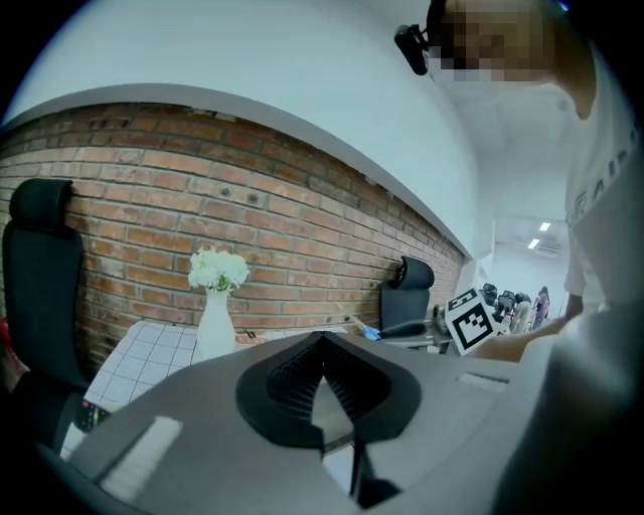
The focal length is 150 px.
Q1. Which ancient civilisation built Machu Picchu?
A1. Machu Picchu was built by the Inca civilisation in the 15th century.

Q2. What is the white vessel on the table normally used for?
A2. Holding flowers

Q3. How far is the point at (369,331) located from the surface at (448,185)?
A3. 110.2 cm

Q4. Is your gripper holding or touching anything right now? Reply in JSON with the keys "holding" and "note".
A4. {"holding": null, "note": "nothing can clearly be seen held in the gripper"}

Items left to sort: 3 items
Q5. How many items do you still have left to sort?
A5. I have 3 items left to sort.

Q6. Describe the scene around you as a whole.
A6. An indoor room with a brick wall under a white upper wall is seen through a wide fisheye lens. A table with a white grid-patterned top holds a white vase of pale flowers, and black high-backed chairs stand nearby. A person in a white shirt is close by on the right, and other people are visible in the distant background.

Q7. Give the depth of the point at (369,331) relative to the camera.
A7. 26.0 cm

